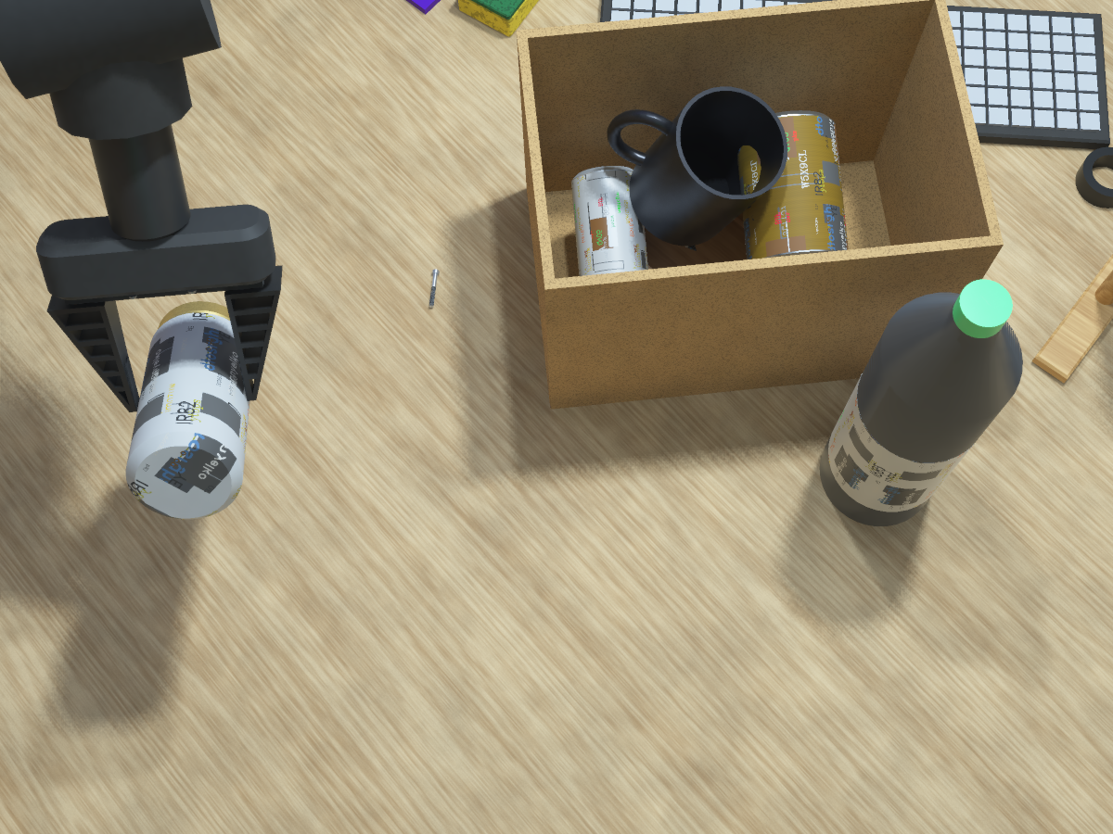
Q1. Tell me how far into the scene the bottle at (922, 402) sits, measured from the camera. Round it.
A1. 86 centimeters.

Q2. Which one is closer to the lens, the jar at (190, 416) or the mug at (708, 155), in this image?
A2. The jar.

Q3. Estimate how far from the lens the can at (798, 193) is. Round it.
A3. 101 centimeters.

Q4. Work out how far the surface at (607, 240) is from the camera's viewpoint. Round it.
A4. 105 centimeters.

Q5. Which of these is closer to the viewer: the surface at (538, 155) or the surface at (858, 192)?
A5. The surface at (538, 155).

